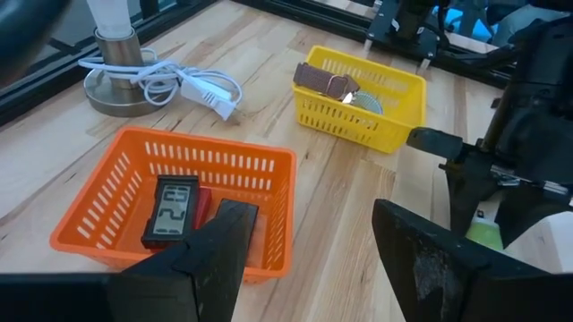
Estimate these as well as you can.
**Where should a text box go to avoid covering the orange basket at (134, 168), right or left?**
Right.

**Should a person facing the camera turn right to look at the yellow basket at (385, 99)?**
No.

